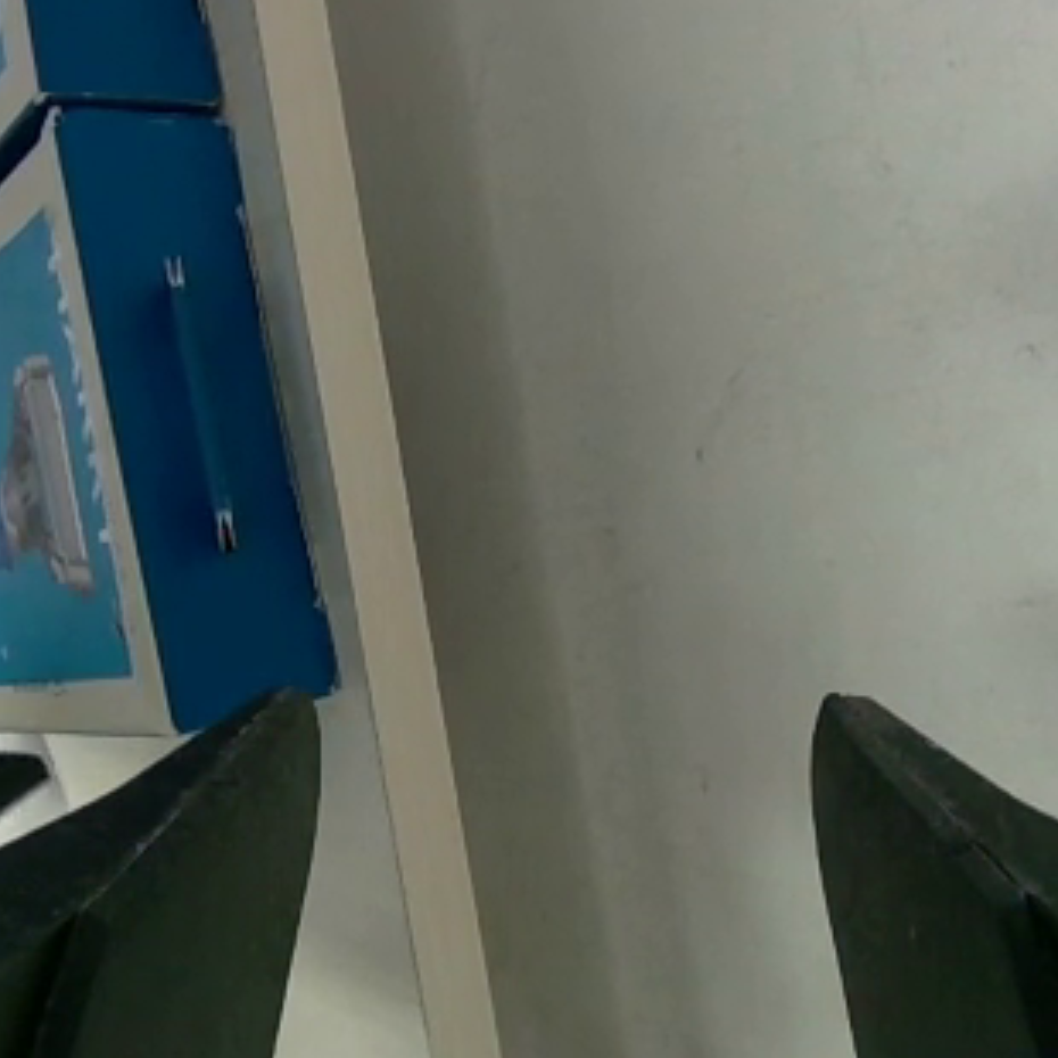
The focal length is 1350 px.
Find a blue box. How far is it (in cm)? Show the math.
Location: (107, 564)
Opposite edges: (26, 159), (140, 731)
Size in pixels = √((140 − 26)² + (731 − 159)²) = 583 px
Actual size ≈ 10.6 cm
Distance from the camera = focal length × actual size / size in pixels = 1350 × 10.6 / 583 = 24.5 cm
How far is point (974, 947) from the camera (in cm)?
8.7
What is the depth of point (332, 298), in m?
0.24
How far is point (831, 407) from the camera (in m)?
0.23
